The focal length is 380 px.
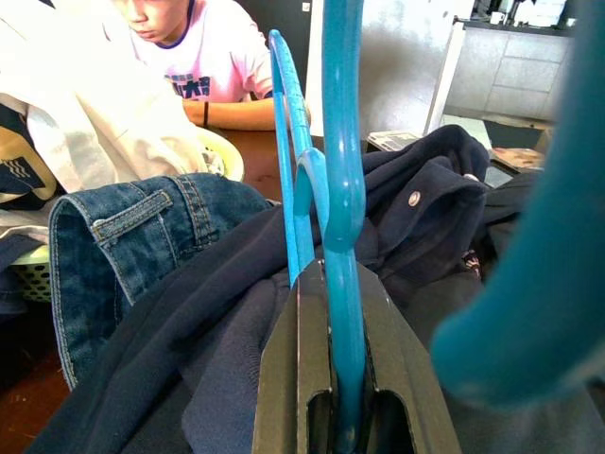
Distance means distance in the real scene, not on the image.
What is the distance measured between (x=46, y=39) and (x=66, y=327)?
0.632 ft

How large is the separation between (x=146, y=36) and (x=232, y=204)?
615 mm

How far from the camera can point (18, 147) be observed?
0.838 ft

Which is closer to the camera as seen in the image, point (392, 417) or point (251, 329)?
point (392, 417)

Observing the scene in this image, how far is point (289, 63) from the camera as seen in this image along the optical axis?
15.3cm

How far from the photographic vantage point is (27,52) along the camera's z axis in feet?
0.811

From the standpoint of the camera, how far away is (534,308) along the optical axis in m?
0.088

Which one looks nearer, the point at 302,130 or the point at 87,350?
the point at 302,130

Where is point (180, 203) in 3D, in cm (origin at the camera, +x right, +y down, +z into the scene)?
(-8.6, -1.0, 27.1)

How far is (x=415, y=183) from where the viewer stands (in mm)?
279

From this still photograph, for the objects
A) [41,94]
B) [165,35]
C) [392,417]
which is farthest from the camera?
[165,35]

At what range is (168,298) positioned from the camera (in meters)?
0.207

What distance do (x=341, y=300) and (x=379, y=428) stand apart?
0.073 ft

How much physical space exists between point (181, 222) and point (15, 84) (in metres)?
0.129

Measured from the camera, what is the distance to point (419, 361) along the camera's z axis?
69 mm

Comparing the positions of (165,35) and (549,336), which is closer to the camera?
(549,336)

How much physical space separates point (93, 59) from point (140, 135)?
6.2 cm

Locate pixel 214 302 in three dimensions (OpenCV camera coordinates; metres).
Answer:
(-0.045, 0.043, 0.196)

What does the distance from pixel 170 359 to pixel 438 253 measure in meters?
0.193

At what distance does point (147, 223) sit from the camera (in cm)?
24.7

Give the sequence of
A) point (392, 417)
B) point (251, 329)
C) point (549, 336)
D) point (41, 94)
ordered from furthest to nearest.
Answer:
point (41, 94)
point (251, 329)
point (549, 336)
point (392, 417)

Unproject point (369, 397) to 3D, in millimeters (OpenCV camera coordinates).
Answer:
(12, 31, 65)

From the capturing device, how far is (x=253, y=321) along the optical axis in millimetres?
177
